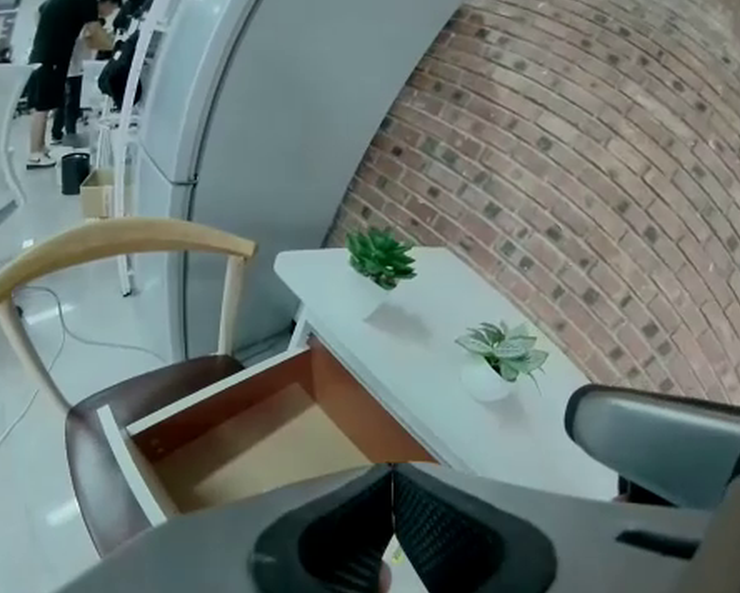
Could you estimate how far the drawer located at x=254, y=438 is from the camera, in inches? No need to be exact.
Approx. 13 inches.
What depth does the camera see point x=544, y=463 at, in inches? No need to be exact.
Approx. 8 inches.
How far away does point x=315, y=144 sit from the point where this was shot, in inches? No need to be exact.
Approx. 26 inches.
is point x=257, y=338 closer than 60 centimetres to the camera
Nope.
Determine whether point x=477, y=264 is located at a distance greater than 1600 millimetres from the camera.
Nope.
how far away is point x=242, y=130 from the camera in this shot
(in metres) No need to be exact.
Approx. 0.48 metres.
